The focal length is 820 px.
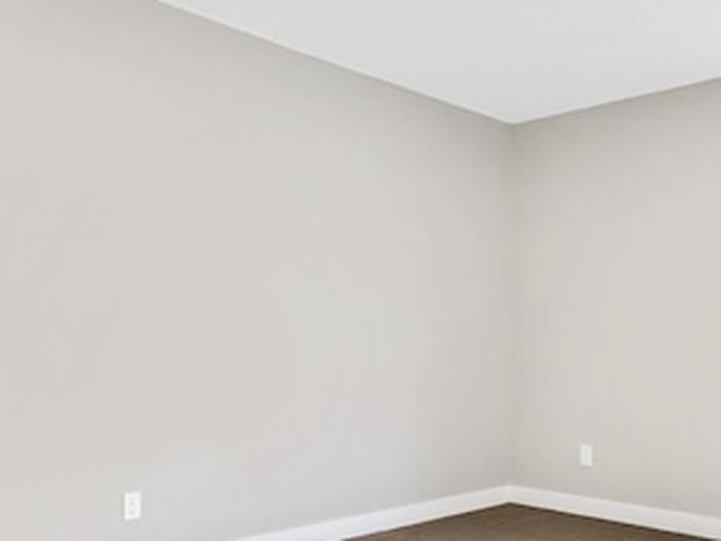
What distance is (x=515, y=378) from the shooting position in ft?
18.0

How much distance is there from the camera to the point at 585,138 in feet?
17.0

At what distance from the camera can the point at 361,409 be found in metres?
4.64

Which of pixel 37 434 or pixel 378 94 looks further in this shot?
pixel 378 94

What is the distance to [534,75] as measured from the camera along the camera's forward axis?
4.60 metres

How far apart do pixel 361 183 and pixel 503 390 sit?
173cm

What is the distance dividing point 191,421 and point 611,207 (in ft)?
9.10

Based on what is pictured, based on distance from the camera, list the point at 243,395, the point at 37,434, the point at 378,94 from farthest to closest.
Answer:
the point at 378,94, the point at 243,395, the point at 37,434

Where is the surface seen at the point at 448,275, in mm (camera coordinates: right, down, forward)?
(564, 33, 5181)

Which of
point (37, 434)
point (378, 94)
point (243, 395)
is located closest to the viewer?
point (37, 434)

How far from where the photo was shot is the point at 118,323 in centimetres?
380

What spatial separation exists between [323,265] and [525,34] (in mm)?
1595

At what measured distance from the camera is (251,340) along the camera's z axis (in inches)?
166

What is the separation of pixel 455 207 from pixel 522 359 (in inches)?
44.5

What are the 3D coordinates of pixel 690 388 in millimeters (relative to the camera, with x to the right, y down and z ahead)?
(1896, 671, 4427)

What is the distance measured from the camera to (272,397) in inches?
168

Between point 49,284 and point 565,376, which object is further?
point 565,376

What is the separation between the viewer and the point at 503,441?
540 cm

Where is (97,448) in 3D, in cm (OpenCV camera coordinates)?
(-110, 77, 369)

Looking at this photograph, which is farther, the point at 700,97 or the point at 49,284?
the point at 700,97

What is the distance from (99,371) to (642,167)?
10.4 feet

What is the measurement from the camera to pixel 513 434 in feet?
17.9

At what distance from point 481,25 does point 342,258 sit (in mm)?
1461
